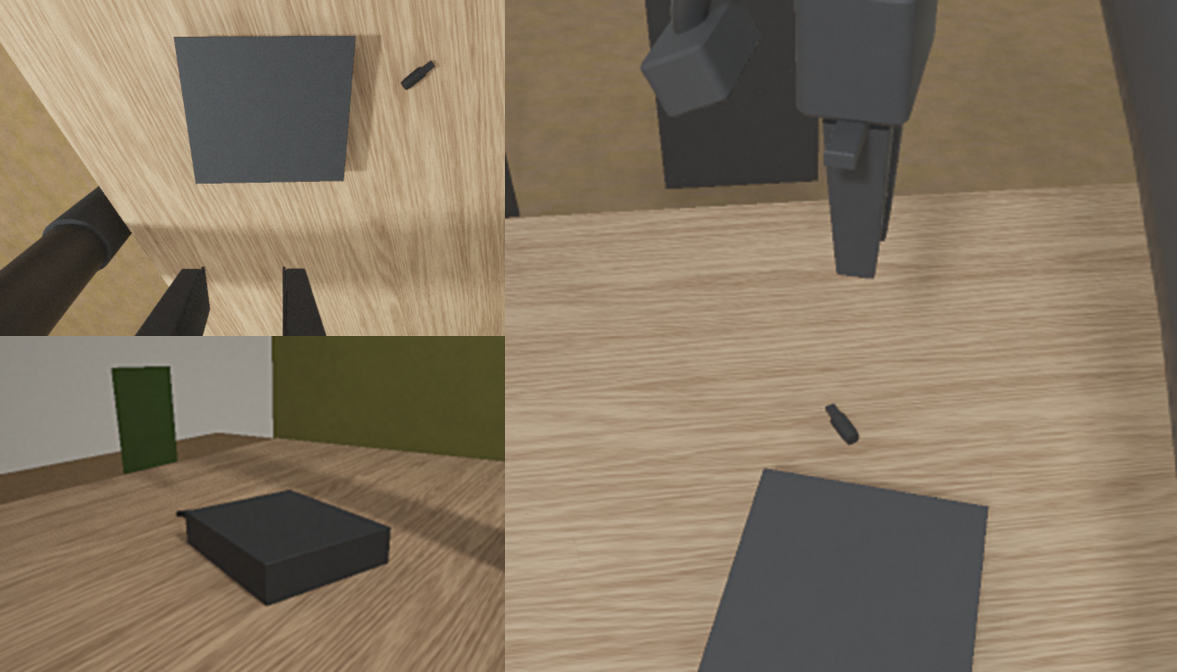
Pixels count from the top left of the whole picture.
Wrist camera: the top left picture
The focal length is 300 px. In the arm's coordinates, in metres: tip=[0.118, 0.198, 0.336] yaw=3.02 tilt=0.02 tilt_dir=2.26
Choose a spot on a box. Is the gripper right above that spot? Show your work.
Box: pixel (266, 106)
Going straight down, the gripper lands at: (268, 112)
Offset right in the picture ≈ -0.002 m
Offset up in the picture ≈ 0.006 m
Picture right, in the arm's axes = (cos(yaw), sin(yaw)) = (cos(3.02), sin(3.02)) = (-0.993, 0.121)
Picture up, in the arm's axes = (-sin(yaw), cos(yaw)) = (-0.121, -0.993)
Move = offset right × picture right + offset up × picture up = -0.002 × (-0.993, 0.121) + 0.006 × (-0.121, -0.993) = (0.001, -0.006) m
Target = tip + move = (0.118, 0.198) + (0.001, -0.006) = (0.119, 0.192) m
Length of the move = √(0.001² + (-0.006)²) = 0.006 m
Lined up (within 0.02 m)? 0.006 < 0.02, so yes
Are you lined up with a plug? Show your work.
Plug: pixel (417, 75)
Going straight down, the gripper lands at: (268, 112)
Offset right in the picture ≈ 0.165 m
Offset up in the picture ≈ 0.036 m
Picture right, in the arm's axes = (cos(yaw), sin(yaw)) = (cos(3.02), sin(3.02)) = (-0.993, 0.121)
Picture up, in the arm's axes = (-sin(yaw), cos(yaw)) = (-0.121, -0.993)
Move = offset right × picture right + offset up × picture up = 0.165 × (-0.993, 0.121) + 0.036 × (-0.121, -0.993) = (-0.168, -0.016) m
Target = tip + move = (0.118, 0.198) + (-0.168, -0.016) = (-0.050, 0.182) m
Length of the move = √((-0.168)² + (-0.016)²) = 0.169 m
Lined up (within 0.02 m)? 0.169 ≥ 0.02, so no
